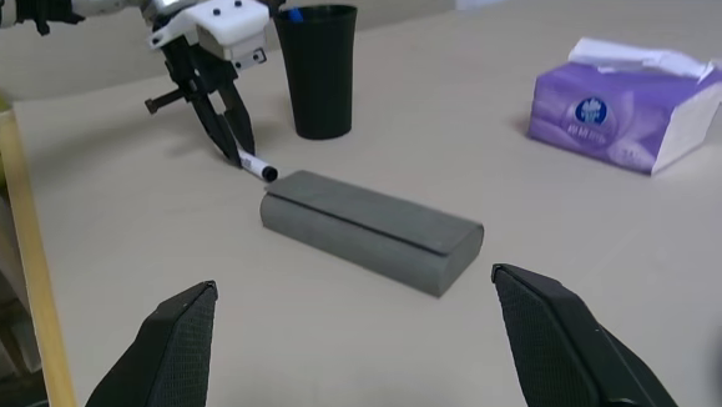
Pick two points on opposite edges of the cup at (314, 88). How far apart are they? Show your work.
True span ≈ 13.4 cm
Edge pixels: (314, 5), (314, 139)
Span in pixels = 139 - 5 = 134 px
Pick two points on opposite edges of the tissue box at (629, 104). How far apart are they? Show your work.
True span ≈ 14.5 cm
Edge pixels: (537, 81), (708, 124)
Span in pixels = sqrt((708 - 537)^2 + (124 - 81)^2) = 176 px
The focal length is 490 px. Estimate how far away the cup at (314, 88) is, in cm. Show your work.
Distance from the camera = focal length * true span / span in pixels = 490 * 13.4 / 134 = 49.0 cm
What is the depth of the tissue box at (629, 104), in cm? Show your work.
Distance from the camera = focal length * true span / span in pixels = 490 * 14.5 / 176 = 40.4 cm
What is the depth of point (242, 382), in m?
0.266
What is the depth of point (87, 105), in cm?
67.3
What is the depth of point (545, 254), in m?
0.334
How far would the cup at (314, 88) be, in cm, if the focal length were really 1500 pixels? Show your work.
Distance from the camera = focal length * true span / span in pixels = 1500 * 13.4 / 134 = 150.0 cm
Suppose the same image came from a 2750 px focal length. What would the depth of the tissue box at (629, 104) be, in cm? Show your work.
Distance from the camera = focal length * true span / span in pixels = 2750 * 14.5 / 176 = 226.6 cm
